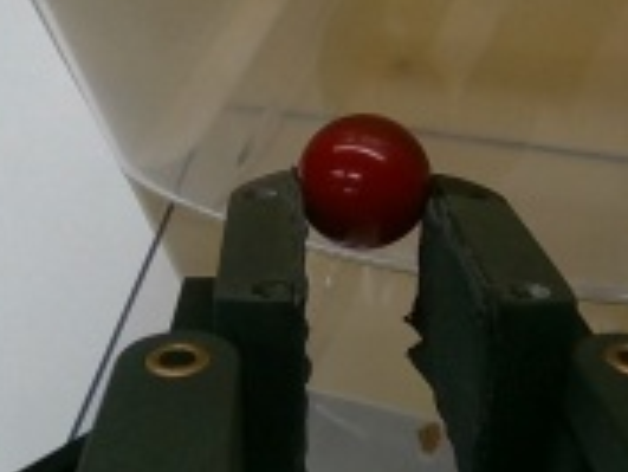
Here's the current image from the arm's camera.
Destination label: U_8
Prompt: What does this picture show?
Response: It shows my gripper's two dark jaws on either side of a glossy red ball, with a clear or translucent panel behind it.

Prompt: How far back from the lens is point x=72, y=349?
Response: about 26.1 centimeters

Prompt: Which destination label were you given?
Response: U_8

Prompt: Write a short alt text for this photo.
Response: A shiny red ball sits between the tips of two dark gripper jaws.

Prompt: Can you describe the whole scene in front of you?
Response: My two dark grey-green jaws reach up from the bottom of the view, with a glossy red ball between their tips. Behind them are translucent, clear-looking surfaces with beige tones, and a plain pale area fills the left side. The jaws have rough, jagged inner edges, and brass-coloured rings are visible on the parts below them.

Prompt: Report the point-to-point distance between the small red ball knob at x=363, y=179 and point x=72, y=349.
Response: about 18.9 centimeters

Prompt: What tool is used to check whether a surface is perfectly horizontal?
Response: A spirit level

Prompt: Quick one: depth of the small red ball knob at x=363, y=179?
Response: about 9.9 centimeters

